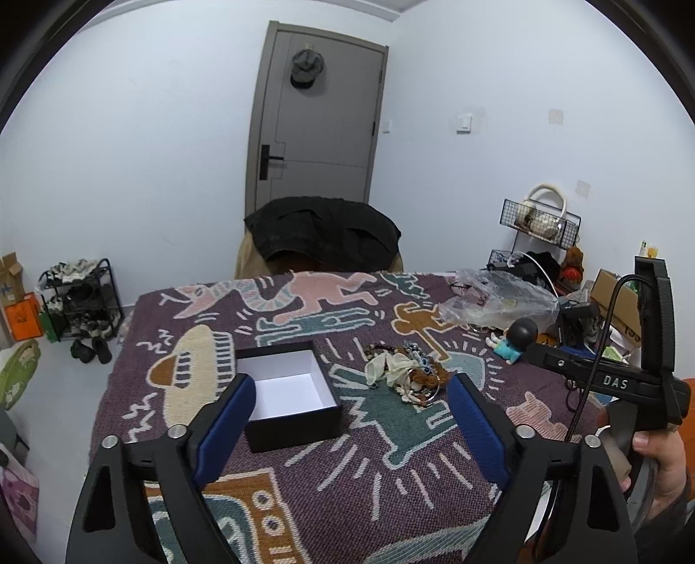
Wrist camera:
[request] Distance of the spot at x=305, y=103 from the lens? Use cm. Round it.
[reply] Maybe 136 centimeters.
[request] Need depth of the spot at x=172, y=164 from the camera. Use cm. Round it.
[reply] Depth: 121 centimeters.
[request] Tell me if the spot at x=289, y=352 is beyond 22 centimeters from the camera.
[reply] Yes.
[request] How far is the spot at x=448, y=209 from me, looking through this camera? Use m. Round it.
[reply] The spot at x=448, y=209 sits about 1.21 meters away.
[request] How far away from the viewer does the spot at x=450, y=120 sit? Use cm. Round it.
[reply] The camera is 106 centimeters from the spot at x=450, y=120.
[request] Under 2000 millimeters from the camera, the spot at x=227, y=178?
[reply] Yes.
